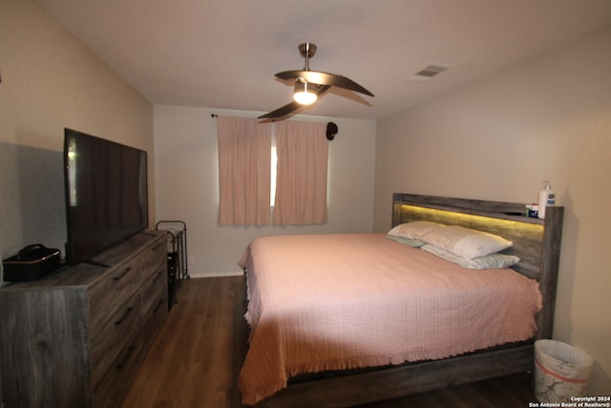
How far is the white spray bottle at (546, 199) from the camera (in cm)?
194.0
